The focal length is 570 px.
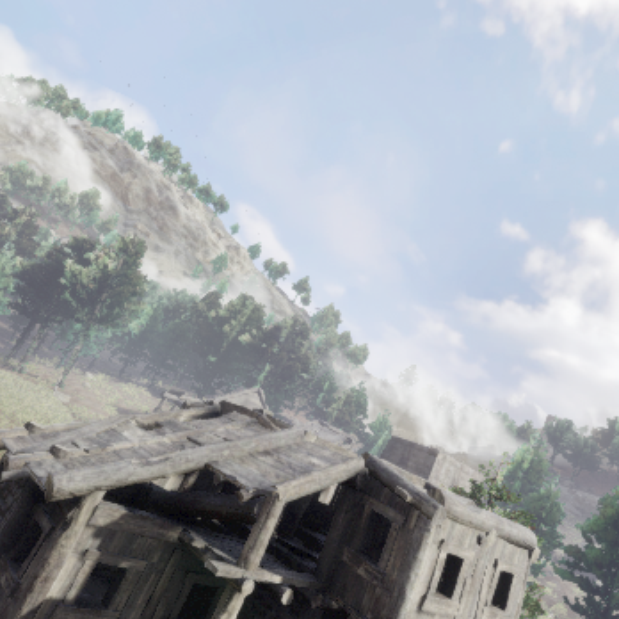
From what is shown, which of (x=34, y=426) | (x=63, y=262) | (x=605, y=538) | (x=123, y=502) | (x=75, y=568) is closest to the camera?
(x=75, y=568)

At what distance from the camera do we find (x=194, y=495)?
527 inches

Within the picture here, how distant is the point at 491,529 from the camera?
12.6 metres

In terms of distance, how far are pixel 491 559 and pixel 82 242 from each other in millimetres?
47164

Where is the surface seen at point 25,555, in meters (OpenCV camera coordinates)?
(-6.06, 5.45, 13.01)

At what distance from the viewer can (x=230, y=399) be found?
54.0 metres

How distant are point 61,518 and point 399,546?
7.03 meters

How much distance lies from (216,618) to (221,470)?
9.67 ft

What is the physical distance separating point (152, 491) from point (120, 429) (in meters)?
2.21

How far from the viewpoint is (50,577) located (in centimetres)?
1163

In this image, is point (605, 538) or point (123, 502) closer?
point (123, 502)

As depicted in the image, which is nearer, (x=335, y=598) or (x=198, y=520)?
(x=335, y=598)

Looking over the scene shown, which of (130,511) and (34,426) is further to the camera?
(34,426)

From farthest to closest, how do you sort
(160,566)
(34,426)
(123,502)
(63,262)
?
1. (63,262)
2. (123,502)
3. (34,426)
4. (160,566)

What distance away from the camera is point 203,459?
43.5ft

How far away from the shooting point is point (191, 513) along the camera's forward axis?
13.3 m

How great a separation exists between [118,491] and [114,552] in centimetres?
232

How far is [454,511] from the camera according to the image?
38.4 ft

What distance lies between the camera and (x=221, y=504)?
1249cm

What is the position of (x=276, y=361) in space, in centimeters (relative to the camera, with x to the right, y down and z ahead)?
(-348, 671, 6888)

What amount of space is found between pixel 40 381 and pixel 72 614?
40.6 m

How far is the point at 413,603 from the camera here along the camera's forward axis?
11123mm

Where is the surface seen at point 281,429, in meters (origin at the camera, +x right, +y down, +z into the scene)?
(-0.63, 3.26, 15.06)
